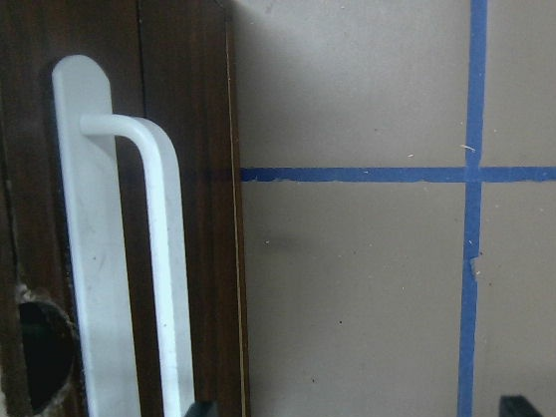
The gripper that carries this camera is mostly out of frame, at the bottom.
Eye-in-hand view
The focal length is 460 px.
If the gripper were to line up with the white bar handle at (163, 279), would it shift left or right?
Left
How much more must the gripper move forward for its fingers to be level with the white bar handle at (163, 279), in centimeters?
1.3 centimeters
